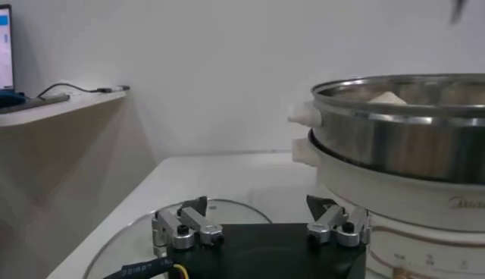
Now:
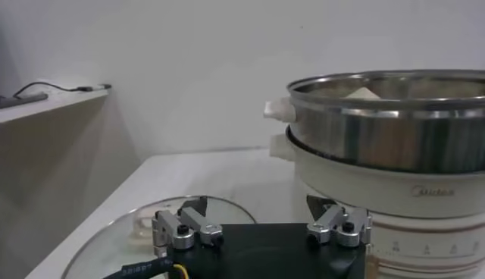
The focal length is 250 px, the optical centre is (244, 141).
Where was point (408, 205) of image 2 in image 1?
[445, 216]
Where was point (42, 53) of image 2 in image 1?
[64, 55]
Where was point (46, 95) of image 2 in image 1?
[68, 97]
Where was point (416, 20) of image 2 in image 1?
[442, 23]
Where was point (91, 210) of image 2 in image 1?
[106, 210]
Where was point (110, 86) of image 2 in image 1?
[128, 88]
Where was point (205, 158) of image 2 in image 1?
[221, 160]
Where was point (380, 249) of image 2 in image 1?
[411, 261]
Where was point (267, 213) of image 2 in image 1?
[287, 219]
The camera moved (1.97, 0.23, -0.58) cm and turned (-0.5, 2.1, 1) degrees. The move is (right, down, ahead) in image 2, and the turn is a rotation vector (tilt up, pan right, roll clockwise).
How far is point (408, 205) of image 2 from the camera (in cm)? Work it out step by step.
Same point in image 1: (445, 216)
Lens distortion: small
Corrected for the turn = (445, 216) rotated by (0.5, -2.1, -1) degrees = (431, 208)
Parallax in x = 431 - 408 = 23 px
Pixels from centre = 431 - 244 = 187 px
Depth = (focal length * move right - pixels from centre * move ahead) / parallax = (250 * 1.97 - 187 * (-0.58)) / 23 = (492.5 - (-108.46)) / 23 = 600.96 / 23 = 26.1 cm
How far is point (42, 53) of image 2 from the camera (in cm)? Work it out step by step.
Same point in image 1: (64, 55)
Lens distortion: small
Corrected for the turn = (64, 55) rotated by (0.5, -2.1, -1) degrees = (48, 53)
Parallax in x = 48 - 42 = 6 px, too small to triangulate
Depth: about 69.3 cm
